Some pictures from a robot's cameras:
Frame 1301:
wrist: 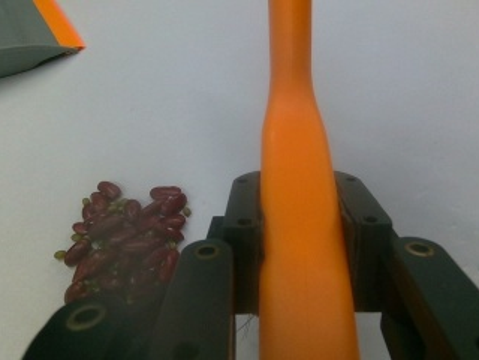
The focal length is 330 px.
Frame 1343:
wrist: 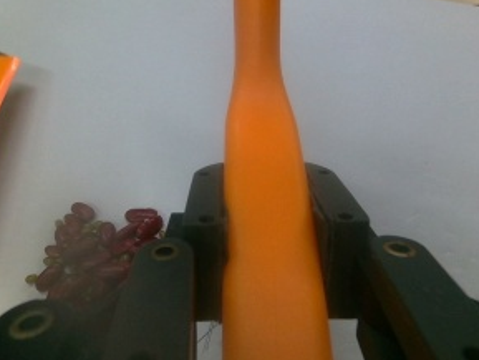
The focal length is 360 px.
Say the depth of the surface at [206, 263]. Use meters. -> Close to 0.079 m.
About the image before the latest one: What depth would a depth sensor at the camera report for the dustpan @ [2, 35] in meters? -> Maybe 0.275 m.
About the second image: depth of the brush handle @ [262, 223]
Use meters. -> The depth is 0.084 m.
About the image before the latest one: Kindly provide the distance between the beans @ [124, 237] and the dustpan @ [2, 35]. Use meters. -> Straight line: 0.223 m.
